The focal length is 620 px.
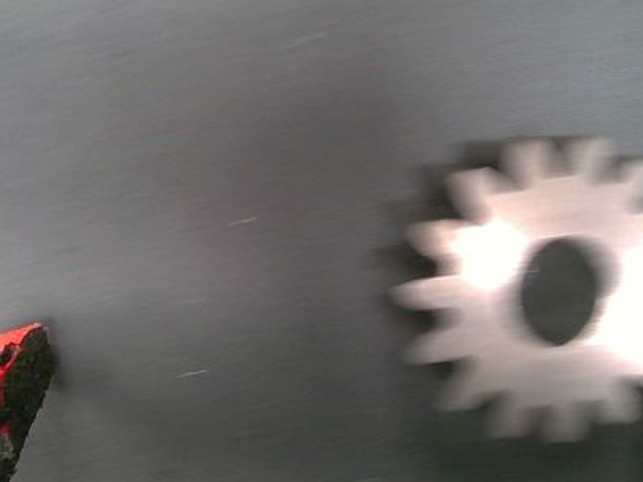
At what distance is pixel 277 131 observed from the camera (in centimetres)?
10.1

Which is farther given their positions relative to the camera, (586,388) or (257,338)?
(257,338)

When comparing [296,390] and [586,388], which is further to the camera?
[296,390]

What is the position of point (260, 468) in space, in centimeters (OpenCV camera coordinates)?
(-1.1, 4.0, 11.0)

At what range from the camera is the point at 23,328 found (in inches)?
3.91

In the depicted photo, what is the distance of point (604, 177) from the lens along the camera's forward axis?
83mm

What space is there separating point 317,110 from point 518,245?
1.54 inches

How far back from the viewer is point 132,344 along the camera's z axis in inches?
4.12

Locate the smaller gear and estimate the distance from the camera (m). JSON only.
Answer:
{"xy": [556, 287], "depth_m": 0.093}

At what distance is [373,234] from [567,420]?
0.041 m

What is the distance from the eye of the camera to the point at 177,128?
99 mm

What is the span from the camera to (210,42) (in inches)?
3.84

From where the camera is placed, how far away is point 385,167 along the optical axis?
10.4cm

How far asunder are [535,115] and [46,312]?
0.290 feet

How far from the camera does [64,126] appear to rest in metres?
0.097

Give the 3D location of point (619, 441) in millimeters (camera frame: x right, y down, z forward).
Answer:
(55, 37, 117)
